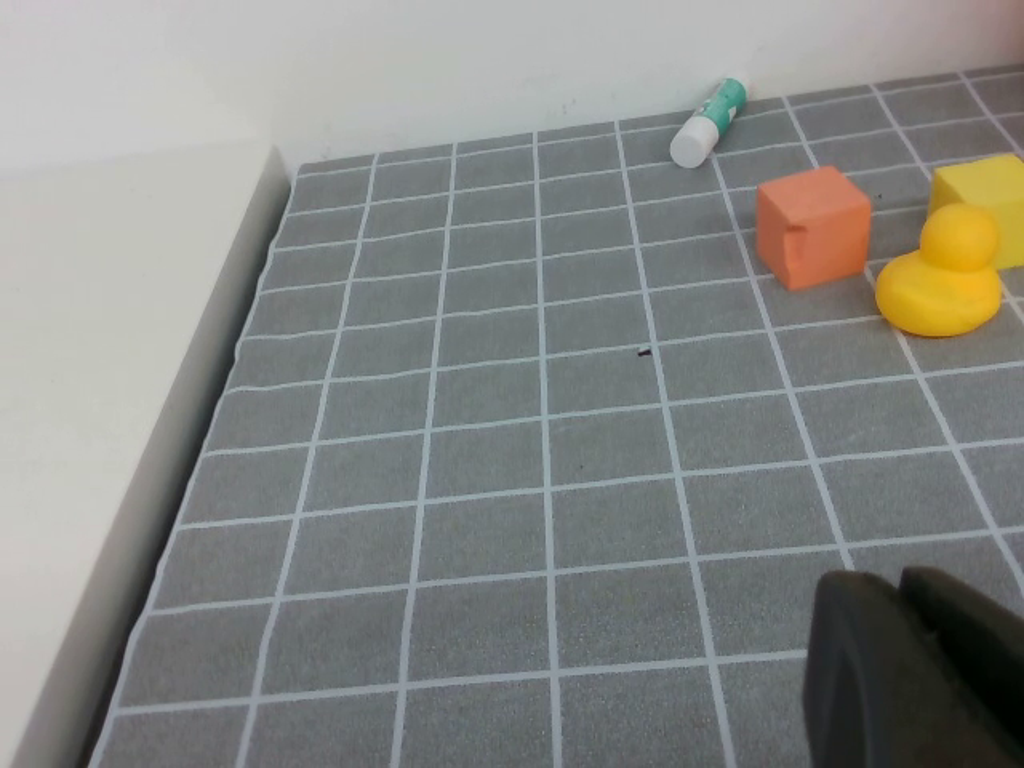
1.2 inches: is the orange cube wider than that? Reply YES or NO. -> YES
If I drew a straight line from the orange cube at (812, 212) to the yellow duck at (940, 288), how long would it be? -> Just about 2.6 inches.
